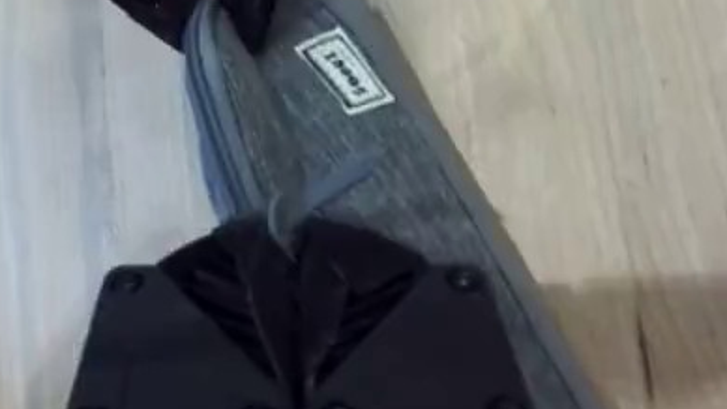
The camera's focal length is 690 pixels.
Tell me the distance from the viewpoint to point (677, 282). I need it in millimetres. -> 253 mm
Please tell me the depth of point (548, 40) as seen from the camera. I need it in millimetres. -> 271 mm
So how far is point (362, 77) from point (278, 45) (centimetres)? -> 3.1 cm
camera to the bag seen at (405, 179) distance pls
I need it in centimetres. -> 22.7 cm
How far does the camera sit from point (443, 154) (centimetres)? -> 23.5 cm
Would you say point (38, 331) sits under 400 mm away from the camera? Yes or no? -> yes
